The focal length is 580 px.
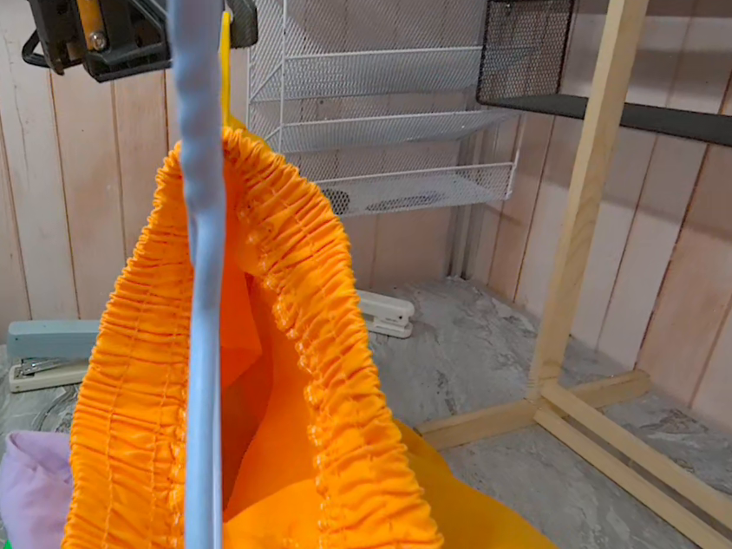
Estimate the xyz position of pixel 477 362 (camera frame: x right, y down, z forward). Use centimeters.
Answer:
(11.7, 9.5, 72.4)

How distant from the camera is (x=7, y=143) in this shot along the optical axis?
62.2cm

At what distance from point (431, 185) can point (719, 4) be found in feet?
1.011

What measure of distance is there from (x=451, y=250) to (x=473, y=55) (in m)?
0.313

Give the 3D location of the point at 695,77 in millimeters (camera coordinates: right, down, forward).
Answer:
(308, -181, 691)

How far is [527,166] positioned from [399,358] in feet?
1.077

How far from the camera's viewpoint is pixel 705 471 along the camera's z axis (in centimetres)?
59.7

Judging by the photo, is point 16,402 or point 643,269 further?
point 643,269

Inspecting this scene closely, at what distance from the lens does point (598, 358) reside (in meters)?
0.771

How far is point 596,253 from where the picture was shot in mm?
808

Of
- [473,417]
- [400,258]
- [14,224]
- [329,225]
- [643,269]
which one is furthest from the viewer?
[400,258]

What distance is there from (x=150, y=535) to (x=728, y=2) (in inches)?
27.93

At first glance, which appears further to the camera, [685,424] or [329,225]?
[685,424]

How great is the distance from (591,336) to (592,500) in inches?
12.33

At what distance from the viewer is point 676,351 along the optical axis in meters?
0.730

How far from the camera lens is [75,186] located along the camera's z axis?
0.678 meters

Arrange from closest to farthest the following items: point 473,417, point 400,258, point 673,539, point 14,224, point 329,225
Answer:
point 329,225
point 673,539
point 473,417
point 14,224
point 400,258

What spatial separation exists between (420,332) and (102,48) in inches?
22.47

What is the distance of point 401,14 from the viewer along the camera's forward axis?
2.366 feet

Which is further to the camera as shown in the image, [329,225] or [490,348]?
[490,348]

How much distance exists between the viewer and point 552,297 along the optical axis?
58.0 cm

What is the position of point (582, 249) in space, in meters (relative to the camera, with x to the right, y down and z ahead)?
(0.171, -0.019, 0.560)

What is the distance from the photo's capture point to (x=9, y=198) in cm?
64.2
